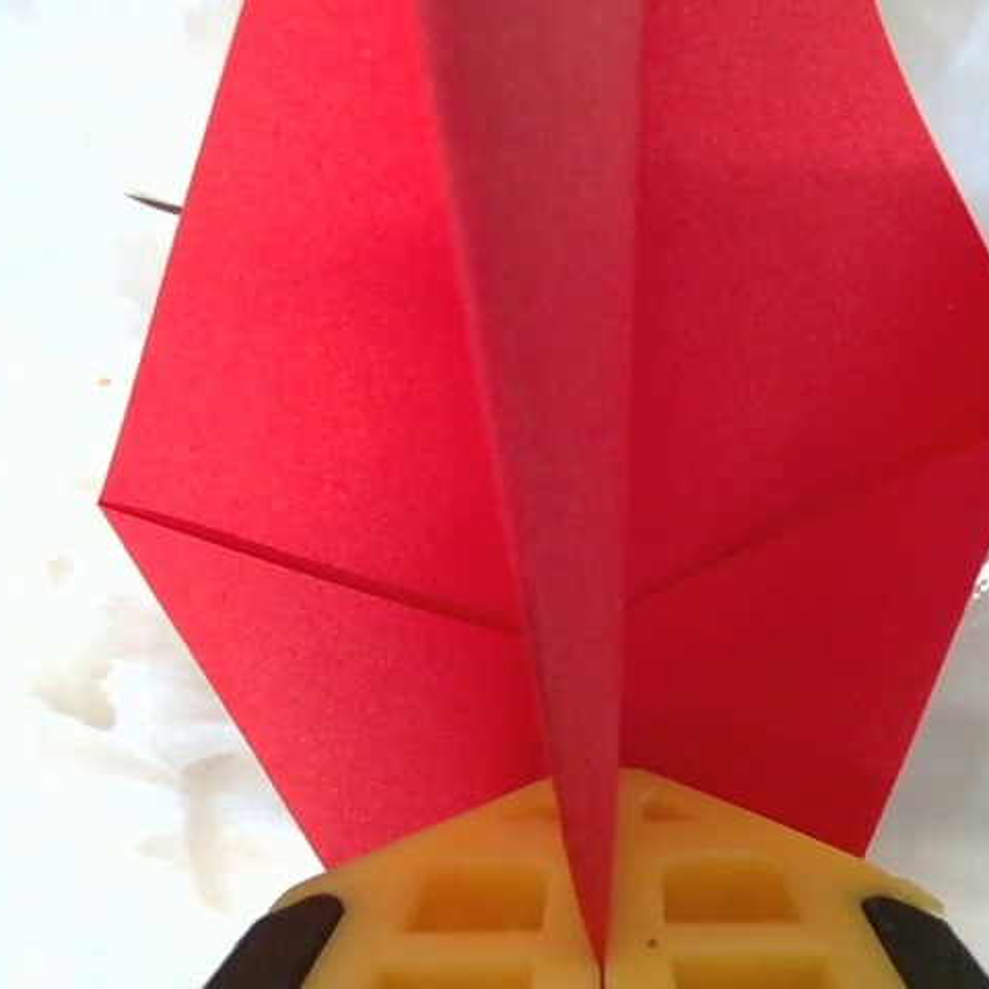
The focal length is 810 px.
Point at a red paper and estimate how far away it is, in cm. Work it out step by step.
Position in the image: (421, 421)
Edges: (158, 306), (986, 549)
Apparent span = sqrt((986 - 158)**2 + (549 - 306)**2) = 863 px
Real span ~ 10.8 cm
Distance from the camera = focal length * real span / apparent span = 810 * 10.8 / 863 = 10.1 cm
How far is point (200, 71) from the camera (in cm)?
10.6
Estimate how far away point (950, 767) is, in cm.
10.4
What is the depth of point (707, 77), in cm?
9.5
